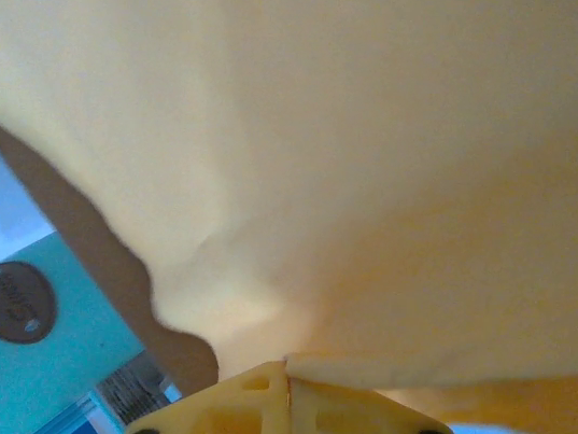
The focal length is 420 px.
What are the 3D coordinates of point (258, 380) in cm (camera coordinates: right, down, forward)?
(-0.6, 3.2, 8.1)

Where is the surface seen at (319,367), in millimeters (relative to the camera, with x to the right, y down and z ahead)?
(6, 30, 82)

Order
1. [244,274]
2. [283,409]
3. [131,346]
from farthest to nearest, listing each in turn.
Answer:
[131,346] > [244,274] > [283,409]

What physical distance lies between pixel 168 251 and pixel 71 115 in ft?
0.176

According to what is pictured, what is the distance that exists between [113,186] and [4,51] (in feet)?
0.193

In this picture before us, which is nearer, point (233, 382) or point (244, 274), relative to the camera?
point (233, 382)

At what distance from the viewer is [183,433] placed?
0.062m

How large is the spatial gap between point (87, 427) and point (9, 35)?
101.3 cm

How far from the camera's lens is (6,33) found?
0.448 ft

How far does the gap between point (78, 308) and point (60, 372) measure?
0.125 feet

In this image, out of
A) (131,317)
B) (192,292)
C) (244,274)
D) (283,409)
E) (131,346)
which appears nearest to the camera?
(283,409)

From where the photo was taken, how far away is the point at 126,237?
0.542ft

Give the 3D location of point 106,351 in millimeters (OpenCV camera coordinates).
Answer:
(-115, 84, 259)

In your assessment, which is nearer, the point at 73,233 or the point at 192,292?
the point at 192,292

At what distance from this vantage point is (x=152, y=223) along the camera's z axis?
0.140 meters

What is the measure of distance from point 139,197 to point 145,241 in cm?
2.4

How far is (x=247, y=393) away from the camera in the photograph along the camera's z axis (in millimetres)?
73

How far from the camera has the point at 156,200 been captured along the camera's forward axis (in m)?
0.129

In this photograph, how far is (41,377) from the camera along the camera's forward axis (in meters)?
0.235

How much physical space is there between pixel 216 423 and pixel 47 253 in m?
0.230

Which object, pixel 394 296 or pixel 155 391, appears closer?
pixel 394 296

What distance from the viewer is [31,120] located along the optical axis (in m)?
0.162

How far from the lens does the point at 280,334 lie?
112mm
